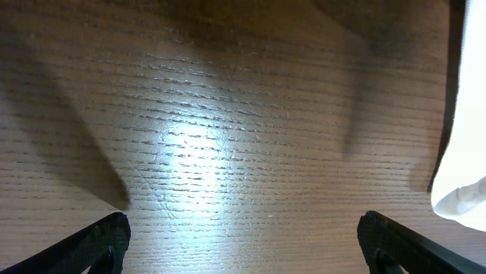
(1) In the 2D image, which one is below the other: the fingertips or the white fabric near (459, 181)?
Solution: The fingertips appear below the white fabric near (459, 181) in the 2D image.
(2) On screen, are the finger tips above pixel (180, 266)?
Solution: Yes.
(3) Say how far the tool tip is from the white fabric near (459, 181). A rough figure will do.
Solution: It measures 5 inches.
